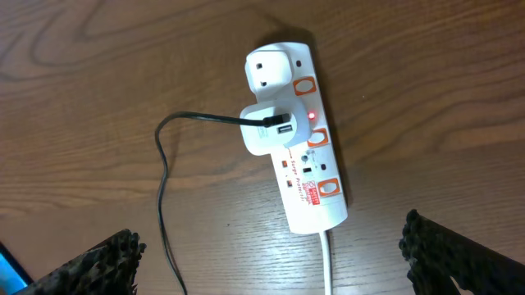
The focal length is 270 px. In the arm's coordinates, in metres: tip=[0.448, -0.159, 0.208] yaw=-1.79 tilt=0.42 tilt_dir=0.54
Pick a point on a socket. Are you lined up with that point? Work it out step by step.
Socket: pixel (308, 170)
Where the gripper would land: (314, 157)
Error right in the picture: about -0.007 m
Error up in the picture: about -0.014 m
Picture right, in the arm's axes = (cos(yaw), sin(yaw)) = (cos(-1.79), sin(-1.79)) = (-0.217, -0.976)
Picture up, in the arm's axes = (-sin(yaw), cos(yaw)) = (0.976, -0.217)
Move = error right * picture right + error up * picture up = -0.007 * (-0.217, -0.976) + (-0.014) * (0.976, -0.217) = (-0.012, 0.010) m
New position = tip + move = (0.448, -0.159) + (-0.012, 0.010) = (0.436, -0.149) m
Length of the move = sqrt((-0.012)^2 + 0.010^2) = 0.016 m
Lined up (within 0.02 m)? 0.016 < 0.02, so yes
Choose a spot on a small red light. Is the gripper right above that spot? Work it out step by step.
Small red light: pixel (313, 115)
Where the gripper would land: (314, 157)
Error right in the picture: about -0.002 m
Error up in the picture: about 0.043 m
Picture right, in the arm's axes = (cos(yaw), sin(yaw)) = (cos(-1.79), sin(-1.79)) = (-0.217, -0.976)
Picture up, in the arm's axes = (-sin(yaw), cos(yaw)) = (0.976, -0.217)
Move = error right * picture right + error up * picture up = -0.002 * (-0.217, -0.976) + 0.043 * (0.976, -0.217) = (0.042, -0.007) m
New position = tip + move = (0.448, -0.159) + (0.042, -0.007) = (0.490, -0.166) m
Length of the move = sqrt(0.042^2 + (-0.007)^2) = 0.043 m
Lined up (within 0.02 m)? 0.043 >= 0.02, so no
